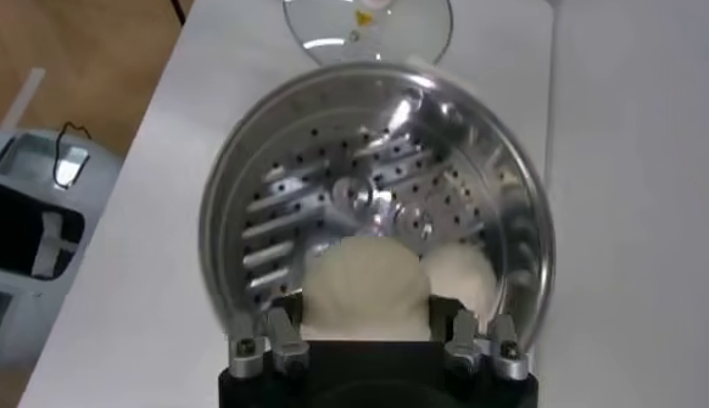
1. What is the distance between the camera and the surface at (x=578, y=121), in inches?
23.3
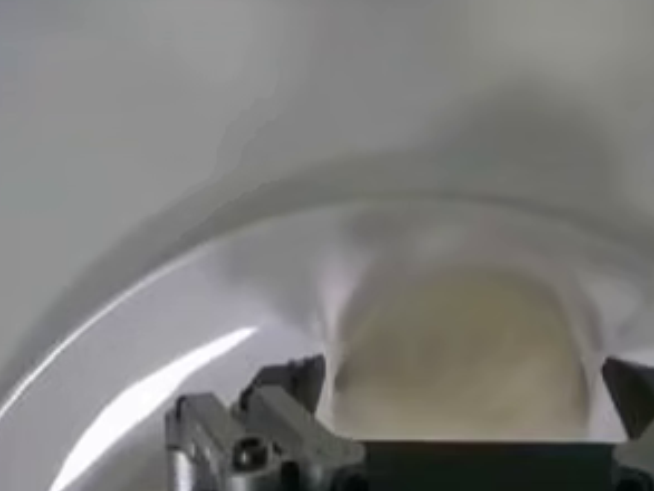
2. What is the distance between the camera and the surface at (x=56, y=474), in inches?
9.8
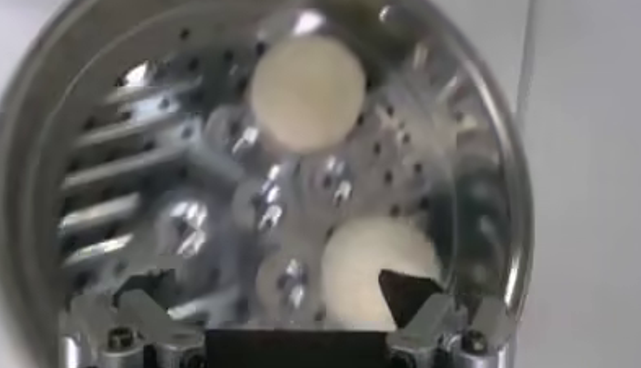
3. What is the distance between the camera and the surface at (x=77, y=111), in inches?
12.6
